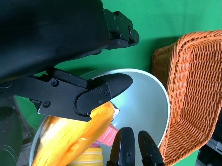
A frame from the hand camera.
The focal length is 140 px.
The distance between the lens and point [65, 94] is 9.9cm.
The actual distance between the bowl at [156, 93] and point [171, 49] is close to 6.6cm.
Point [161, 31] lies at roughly 25.2cm from the camera.
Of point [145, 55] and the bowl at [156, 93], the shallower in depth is the bowl at [156, 93].
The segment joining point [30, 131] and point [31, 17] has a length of 19.1cm.
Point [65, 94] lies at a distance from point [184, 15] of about 28.1cm.
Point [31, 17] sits 6.3cm from the camera.
